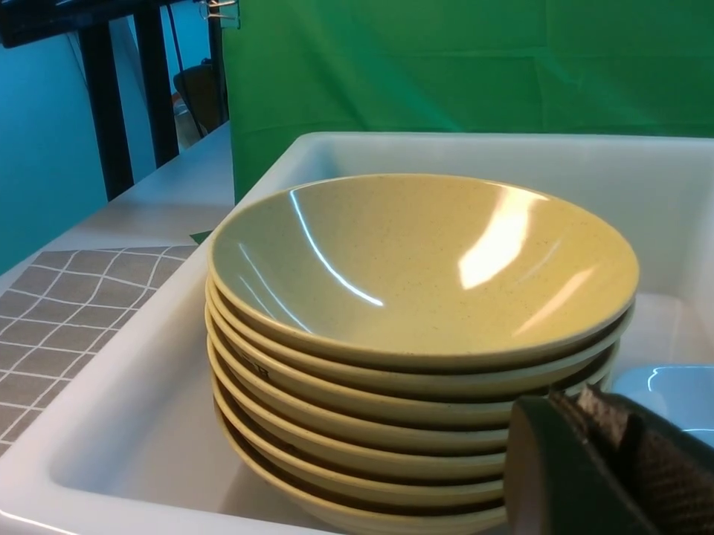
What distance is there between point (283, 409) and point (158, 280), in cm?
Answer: 46.9
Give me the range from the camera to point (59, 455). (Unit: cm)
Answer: 26.9
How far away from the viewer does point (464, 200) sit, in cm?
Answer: 45.9
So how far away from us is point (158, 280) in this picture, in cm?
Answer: 73.6
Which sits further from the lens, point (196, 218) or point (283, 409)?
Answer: point (196, 218)
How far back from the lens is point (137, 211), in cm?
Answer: 92.2
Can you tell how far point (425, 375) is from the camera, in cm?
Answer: 28.7
